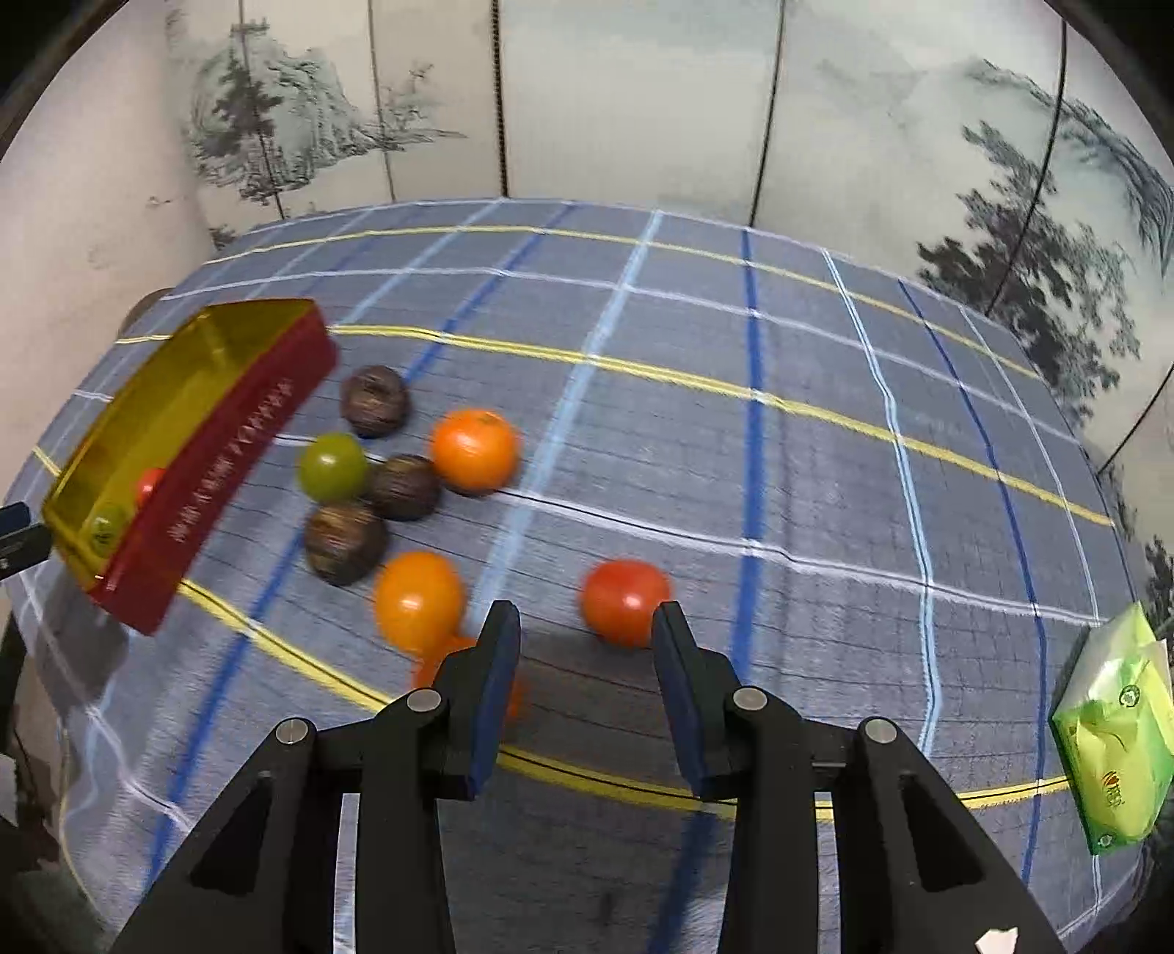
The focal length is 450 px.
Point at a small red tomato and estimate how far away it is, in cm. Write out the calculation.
Position in the image: (621, 594)
Endpoints: (604, 639), (641, 561)
Span in the image = √((641 - 604)² + (639 - 561)²) = 86 px
Physical span ≈ 3.1 cm
Depth = focal length · physical span / span in the image = 450 · 3.1 / 86 = 16.2 cm
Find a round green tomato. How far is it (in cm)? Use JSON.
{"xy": [332, 468], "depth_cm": 18.4}
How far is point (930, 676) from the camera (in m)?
0.150
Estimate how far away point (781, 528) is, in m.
0.200
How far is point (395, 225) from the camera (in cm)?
45.4
